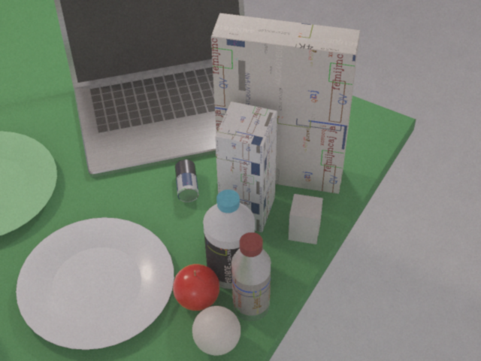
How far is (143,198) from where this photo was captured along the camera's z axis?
1258mm

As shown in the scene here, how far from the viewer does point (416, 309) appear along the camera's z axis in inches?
82.44

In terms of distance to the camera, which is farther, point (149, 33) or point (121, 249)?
point (149, 33)

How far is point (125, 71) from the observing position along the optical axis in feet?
4.645

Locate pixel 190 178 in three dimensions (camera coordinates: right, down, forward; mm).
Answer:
(-78, -3, 1241)

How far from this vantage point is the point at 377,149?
51.97 inches

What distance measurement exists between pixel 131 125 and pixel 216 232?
0.362m

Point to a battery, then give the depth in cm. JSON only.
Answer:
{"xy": [186, 180], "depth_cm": 123.7}

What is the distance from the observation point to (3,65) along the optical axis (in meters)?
1.470

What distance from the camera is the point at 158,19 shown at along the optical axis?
1.373m

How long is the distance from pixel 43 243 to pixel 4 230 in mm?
66

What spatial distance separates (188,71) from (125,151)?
218 millimetres

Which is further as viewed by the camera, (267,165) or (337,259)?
(337,259)

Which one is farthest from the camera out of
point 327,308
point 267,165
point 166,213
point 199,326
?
point 327,308

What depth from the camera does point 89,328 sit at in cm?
109.6

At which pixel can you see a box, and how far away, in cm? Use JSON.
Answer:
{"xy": [248, 157], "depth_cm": 109.2}

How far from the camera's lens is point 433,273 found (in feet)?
7.111

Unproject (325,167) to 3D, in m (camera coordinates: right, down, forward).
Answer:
(0.131, -0.020, 1.218)

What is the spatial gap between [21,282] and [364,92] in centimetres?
172.2
